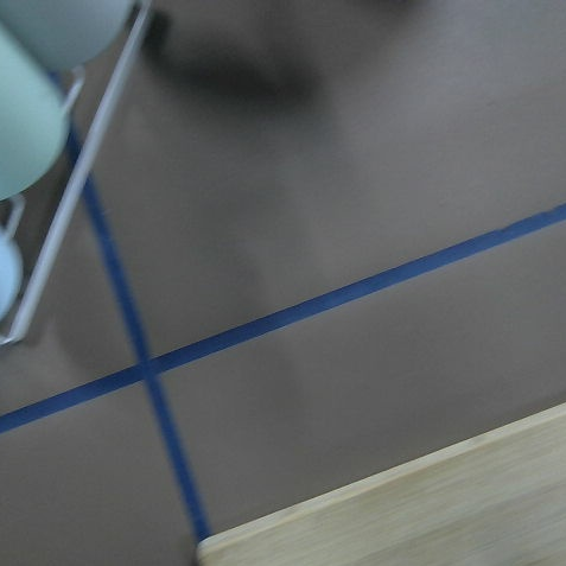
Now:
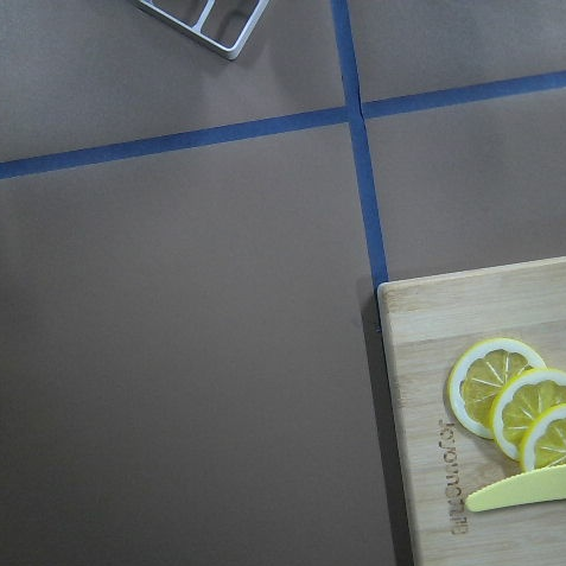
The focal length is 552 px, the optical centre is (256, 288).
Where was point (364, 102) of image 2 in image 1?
[156, 357]
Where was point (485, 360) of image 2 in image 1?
out of view
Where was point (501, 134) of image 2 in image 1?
[293, 363]
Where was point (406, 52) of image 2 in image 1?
[186, 302]
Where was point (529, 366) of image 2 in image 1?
out of view
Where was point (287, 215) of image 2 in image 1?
[98, 485]
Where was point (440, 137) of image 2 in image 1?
[235, 377]
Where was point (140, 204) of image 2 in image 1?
out of view
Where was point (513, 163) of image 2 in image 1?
[311, 388]
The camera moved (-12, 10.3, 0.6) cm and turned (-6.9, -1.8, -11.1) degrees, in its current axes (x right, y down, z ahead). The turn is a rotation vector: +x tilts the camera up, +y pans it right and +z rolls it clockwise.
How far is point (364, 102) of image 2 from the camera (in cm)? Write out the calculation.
Match in image 1: (156, 357)
Lens distortion: small
With the camera's turn undone = (156, 357) rotated by (6.9, 1.8, 11.1) degrees = (169, 272)
Parallax in x = 169 - 364 = -195 px
Pixels from centre = 169 - 256 = -87 px
Depth = (focal length × move right - pixels from centre × move ahead) / parallax = (552 × (-12) - (-87) × 0.6) / (-195) = (-6624 - (-52.2)) / (-195) = -6571.8 / (-195) = 33.7 cm
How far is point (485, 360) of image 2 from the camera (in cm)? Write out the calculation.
Match in image 1: out of view, so can't triangulate
Estimated depth ≈ 32.0 cm
